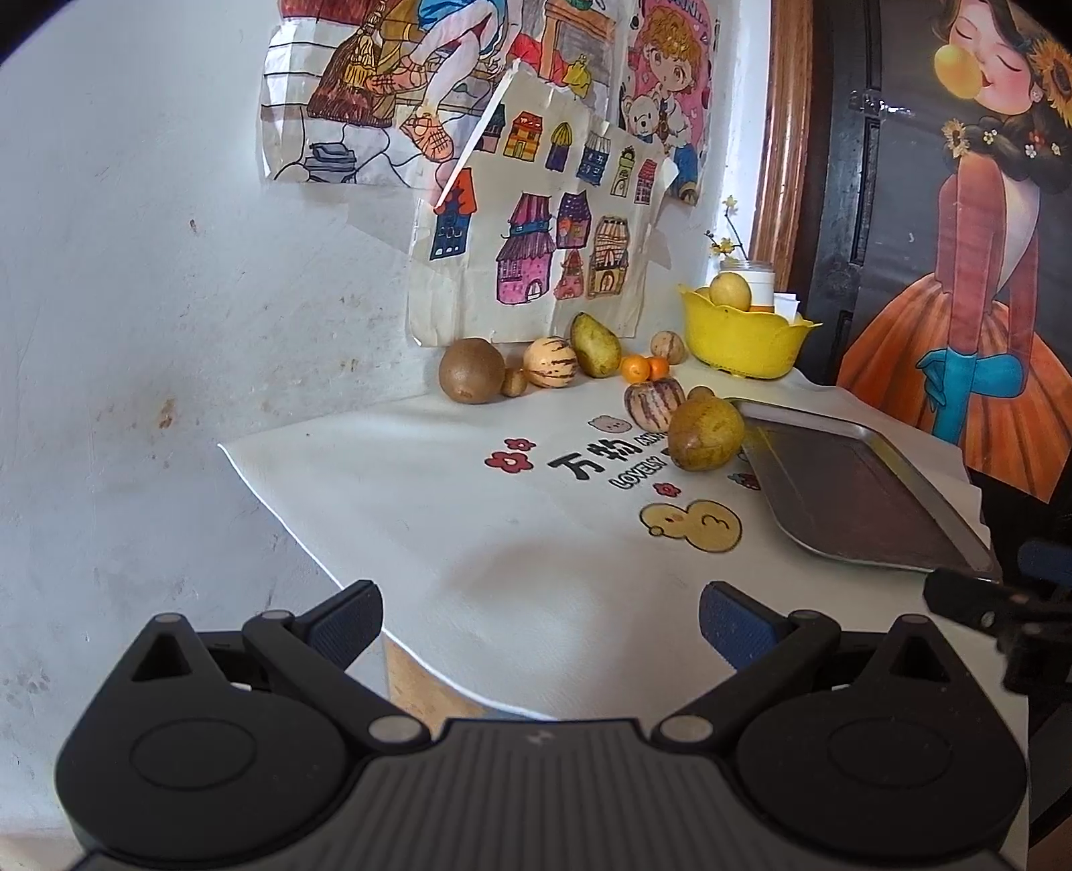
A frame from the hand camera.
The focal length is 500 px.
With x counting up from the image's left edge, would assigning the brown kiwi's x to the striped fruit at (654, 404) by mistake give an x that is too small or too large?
too small
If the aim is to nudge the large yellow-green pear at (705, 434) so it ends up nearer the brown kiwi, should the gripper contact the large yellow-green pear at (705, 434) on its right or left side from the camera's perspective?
right
